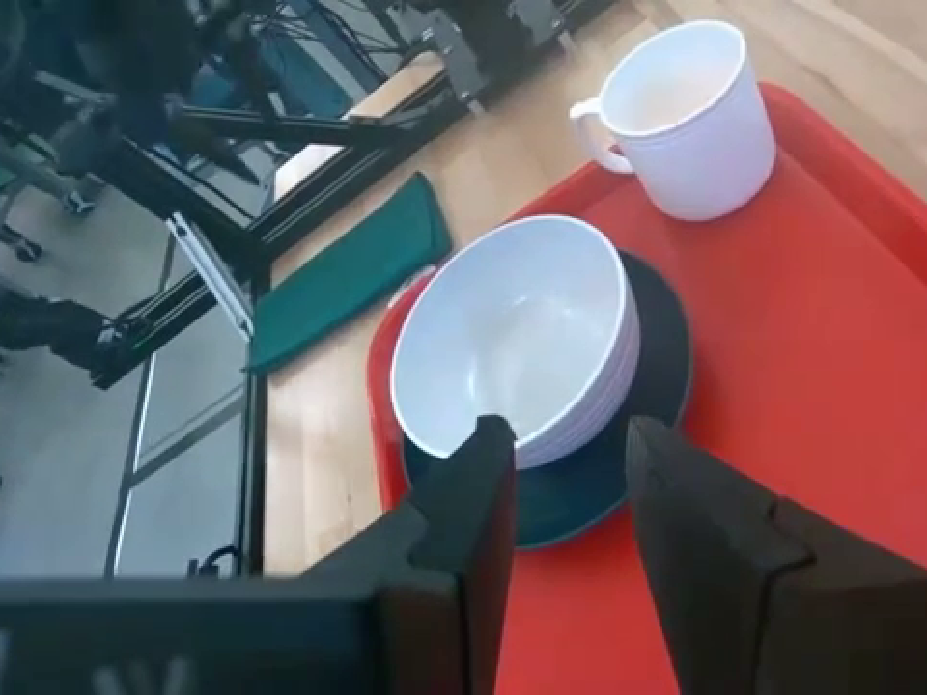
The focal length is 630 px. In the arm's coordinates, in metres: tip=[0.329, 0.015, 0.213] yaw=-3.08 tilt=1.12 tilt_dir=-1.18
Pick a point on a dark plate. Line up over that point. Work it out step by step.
Dark plate: pixel (659, 377)
Spot straight below the gripper: (842, 669)
Gap right in the picture ≈ -0.045 m
Gap up in the picture ≈ 0.138 m
Picture right, in the arm's axes = (cos(yaw), sin(yaw)) = (cos(-3.08), sin(-3.08)) = (-0.998, -0.062)
Picture up, in the arm's axes = (-sin(yaw), cos(yaw)) = (0.062, -0.998)
Move = gap right · picture right + gap up · picture up = -0.045 · (-0.998, -0.062) + 0.138 · (0.062, -0.998) = (0.053, -0.135) m
Target = tip + move = (0.329, 0.015) + (0.053, -0.135) = (0.382, -0.120) m
Distance to move = √(0.053² + (-0.135)²) = 0.145 m
Already lined up (within 0.02 m)? 0.145 ≥ 0.02, so no
